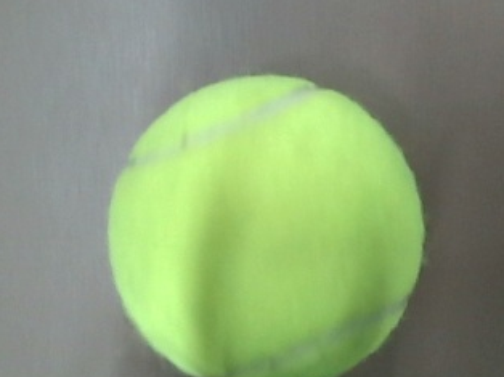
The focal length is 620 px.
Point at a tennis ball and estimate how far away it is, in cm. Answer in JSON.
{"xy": [268, 220], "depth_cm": 12.2}
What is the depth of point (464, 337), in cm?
16.4
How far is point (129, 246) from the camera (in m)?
0.13
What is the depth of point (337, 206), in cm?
12.3
